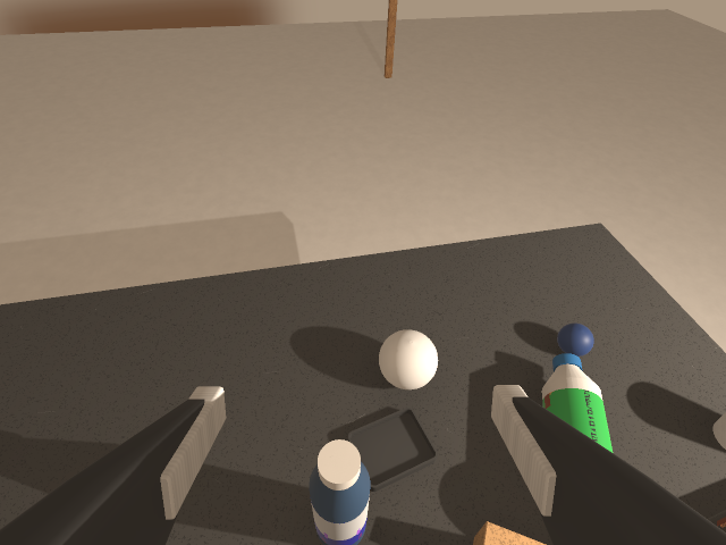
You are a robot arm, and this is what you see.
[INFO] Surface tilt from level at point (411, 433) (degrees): 0°
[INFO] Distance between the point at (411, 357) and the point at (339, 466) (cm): 18.0 centimetres
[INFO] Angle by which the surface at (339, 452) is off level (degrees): 0°
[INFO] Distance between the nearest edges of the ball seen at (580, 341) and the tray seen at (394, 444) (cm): 20.5 centimetres
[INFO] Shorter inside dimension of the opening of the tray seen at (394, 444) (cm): 5.7 centimetres
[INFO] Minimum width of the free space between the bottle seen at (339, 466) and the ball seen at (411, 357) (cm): 11.6 centimetres
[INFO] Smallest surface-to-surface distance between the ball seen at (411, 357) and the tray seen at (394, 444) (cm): 1.9 centimetres
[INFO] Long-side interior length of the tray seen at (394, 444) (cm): 7.3 centimetres
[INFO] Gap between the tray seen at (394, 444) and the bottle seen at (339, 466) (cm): 1.6 centimetres
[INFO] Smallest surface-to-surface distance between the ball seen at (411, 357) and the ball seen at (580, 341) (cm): 16.1 centimetres
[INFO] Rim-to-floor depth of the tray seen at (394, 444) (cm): 1.0 centimetres
